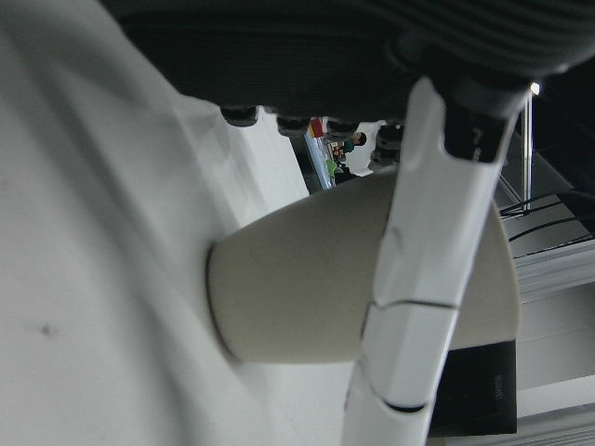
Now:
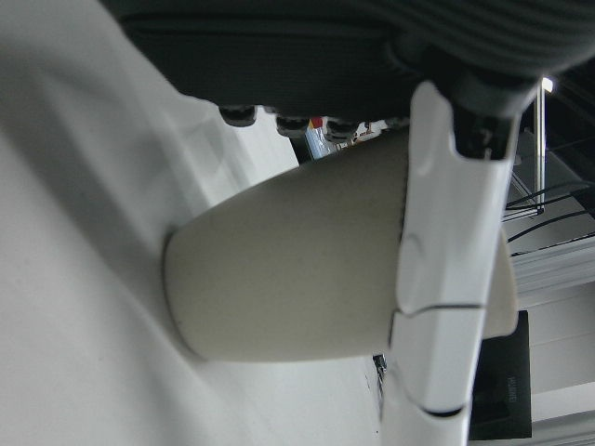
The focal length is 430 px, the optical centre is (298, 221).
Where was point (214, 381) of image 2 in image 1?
[247, 380]
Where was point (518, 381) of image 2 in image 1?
[505, 378]
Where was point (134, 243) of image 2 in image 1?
[184, 259]
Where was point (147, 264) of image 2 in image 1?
[194, 276]
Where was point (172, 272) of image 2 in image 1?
[217, 284]
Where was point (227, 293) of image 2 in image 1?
[270, 303]
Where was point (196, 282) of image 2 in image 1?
[241, 293]
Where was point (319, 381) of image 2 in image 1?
[325, 379]
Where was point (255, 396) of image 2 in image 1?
[277, 393]
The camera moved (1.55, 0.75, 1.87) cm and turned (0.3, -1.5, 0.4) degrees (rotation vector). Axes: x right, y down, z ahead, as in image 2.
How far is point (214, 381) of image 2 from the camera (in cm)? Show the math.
Same point in image 1: (247, 380)
Lens distortion: small
Corrected for the turn = (247, 380) rotated by (-0.3, 1.5, -0.4) degrees = (259, 382)
Parallax in x = 259 - 214 = 45 px
Pixels from centre = 259 - 298 = -39 px
Depth = (focal length * move right - pixels from centre * move ahead) / parallax = (430 * 1.55 - (-39) * 1.87) / 45 = (666.5 - (-72.93)) / 45 = 739.43 / 45 = 16.4 cm
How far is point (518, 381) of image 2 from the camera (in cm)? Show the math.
Same point in image 1: (505, 378)
Lens distortion: small
Corrected for the turn = (505, 378) rotated by (-0.3, 1.5, -0.4) degrees = (521, 381)
Parallax in x = 521 - 518 = 3 px, too small to triangulate
Depth ~ 108.8 cm
